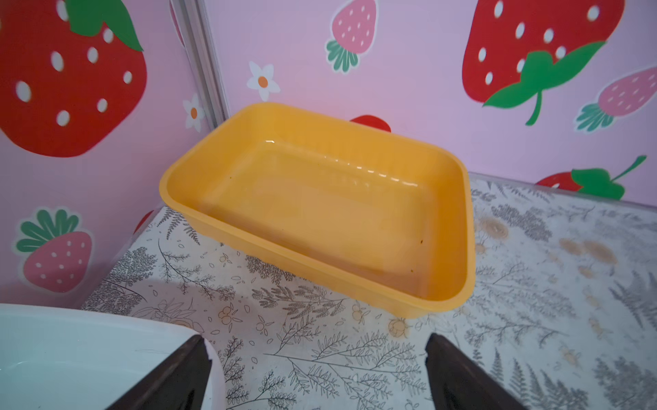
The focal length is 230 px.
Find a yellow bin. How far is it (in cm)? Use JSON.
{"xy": [343, 201], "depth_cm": 34.7}
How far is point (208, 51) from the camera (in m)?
0.361
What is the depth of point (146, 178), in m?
0.316
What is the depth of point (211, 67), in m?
0.375
